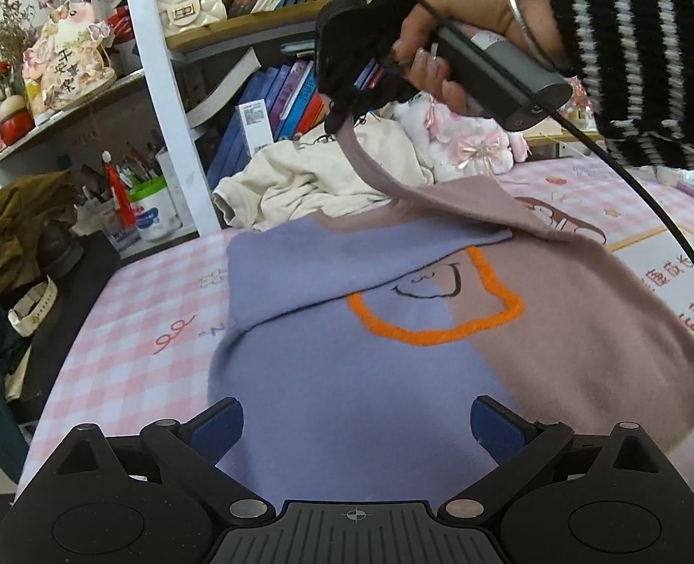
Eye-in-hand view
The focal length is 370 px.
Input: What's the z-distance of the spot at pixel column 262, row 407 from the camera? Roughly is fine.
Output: around 24 centimeters
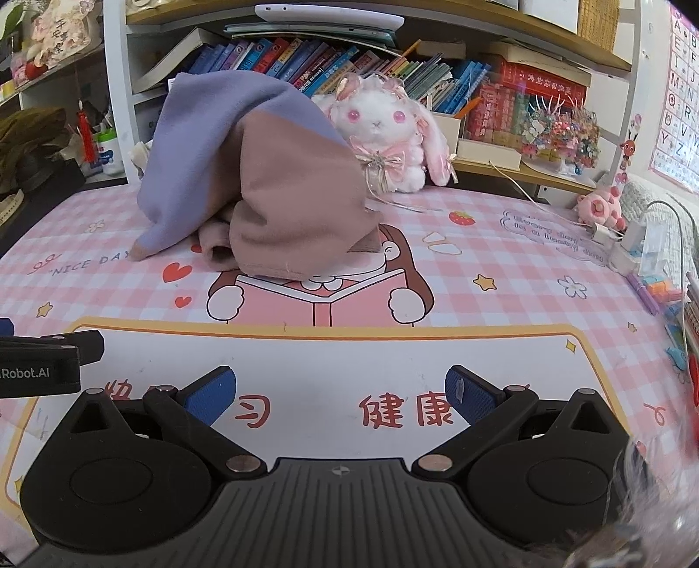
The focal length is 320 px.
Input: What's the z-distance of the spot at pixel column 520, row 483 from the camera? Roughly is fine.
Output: around 4 centimeters
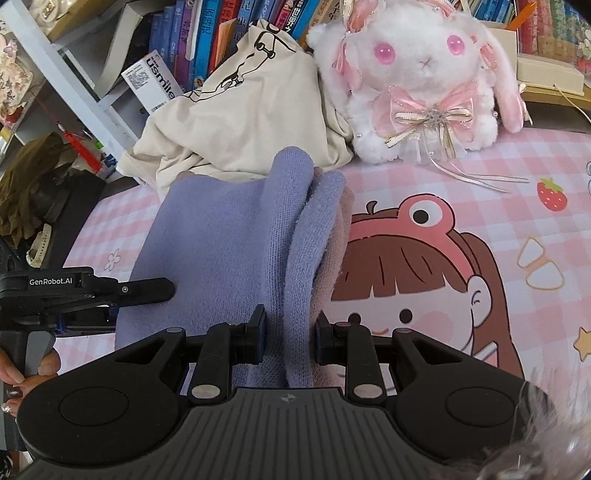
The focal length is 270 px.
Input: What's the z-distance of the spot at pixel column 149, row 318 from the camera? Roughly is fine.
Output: around 17 centimeters
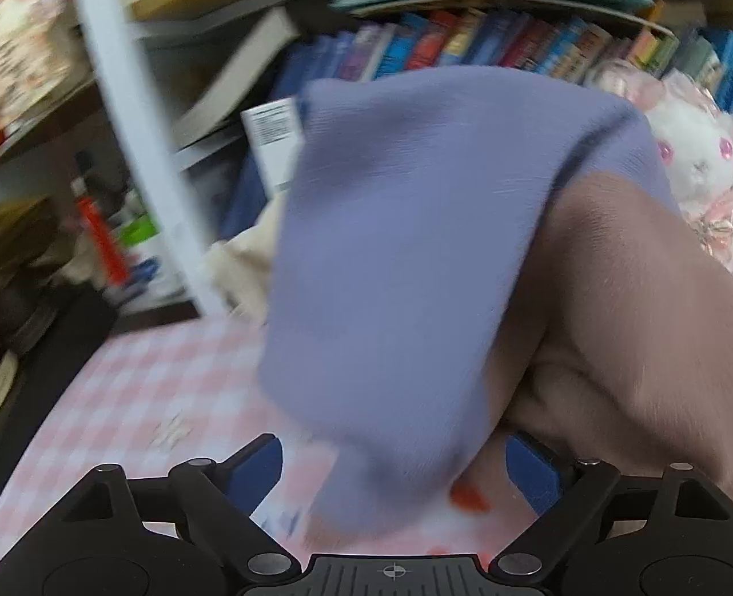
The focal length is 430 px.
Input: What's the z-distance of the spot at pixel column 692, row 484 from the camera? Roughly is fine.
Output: around 7 centimeters
